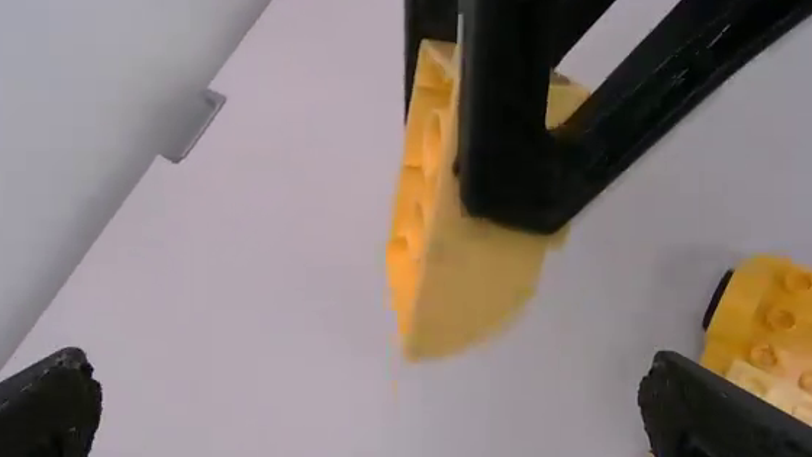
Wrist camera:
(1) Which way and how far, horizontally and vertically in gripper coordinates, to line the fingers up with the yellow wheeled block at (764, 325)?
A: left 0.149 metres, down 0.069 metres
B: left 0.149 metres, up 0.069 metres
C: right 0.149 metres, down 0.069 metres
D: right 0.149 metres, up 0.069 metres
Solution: C
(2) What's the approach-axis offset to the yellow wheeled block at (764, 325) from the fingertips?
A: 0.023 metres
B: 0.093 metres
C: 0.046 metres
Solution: B
